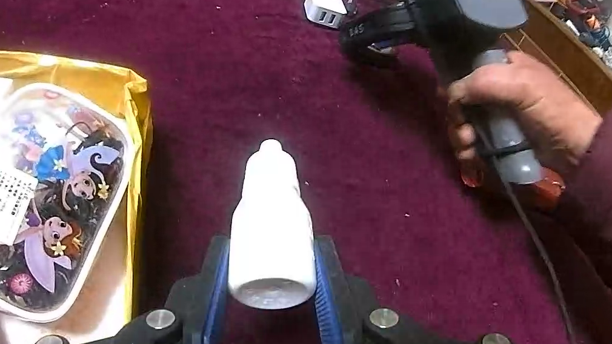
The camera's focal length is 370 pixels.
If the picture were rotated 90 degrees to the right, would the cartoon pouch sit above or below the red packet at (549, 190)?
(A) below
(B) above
(B) above
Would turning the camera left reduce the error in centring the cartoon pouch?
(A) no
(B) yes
(B) yes
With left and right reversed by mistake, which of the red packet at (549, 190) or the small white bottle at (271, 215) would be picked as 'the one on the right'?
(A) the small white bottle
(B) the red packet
(A) the small white bottle
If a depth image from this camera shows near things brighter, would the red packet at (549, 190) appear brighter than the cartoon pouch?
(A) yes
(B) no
(B) no
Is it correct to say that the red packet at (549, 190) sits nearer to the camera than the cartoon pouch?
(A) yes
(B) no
(B) no
